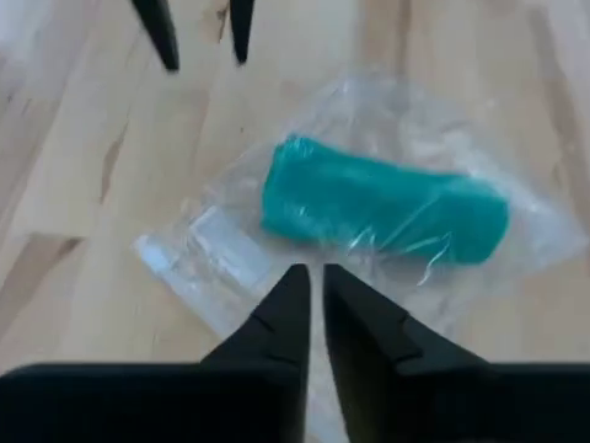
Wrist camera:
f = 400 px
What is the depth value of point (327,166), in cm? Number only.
18.9
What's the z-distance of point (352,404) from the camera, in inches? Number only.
3.3
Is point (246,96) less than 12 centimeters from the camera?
nope
